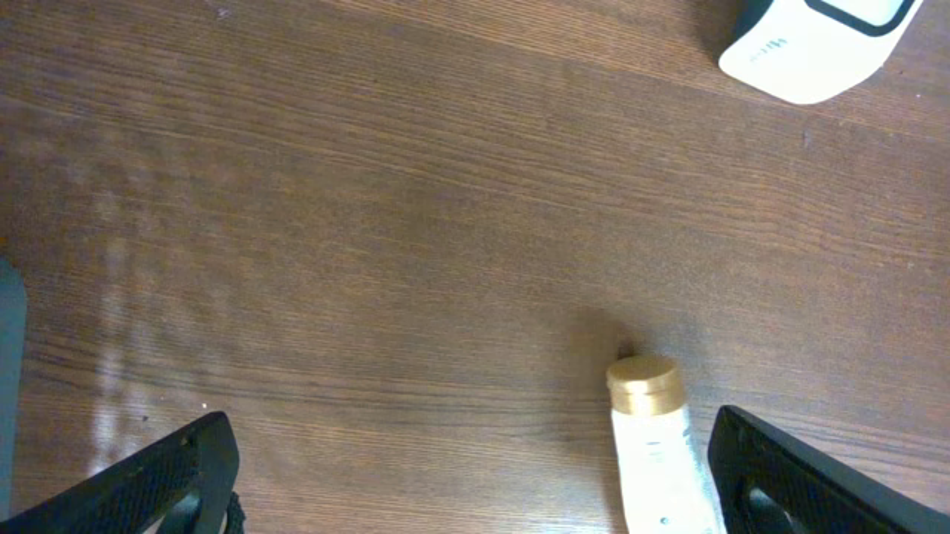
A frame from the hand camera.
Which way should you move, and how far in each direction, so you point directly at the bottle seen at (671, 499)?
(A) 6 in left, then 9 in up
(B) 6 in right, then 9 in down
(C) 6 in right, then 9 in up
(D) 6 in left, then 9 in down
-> B
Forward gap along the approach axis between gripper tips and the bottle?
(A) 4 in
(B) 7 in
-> B
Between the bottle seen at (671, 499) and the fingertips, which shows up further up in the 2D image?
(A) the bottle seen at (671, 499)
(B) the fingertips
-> B
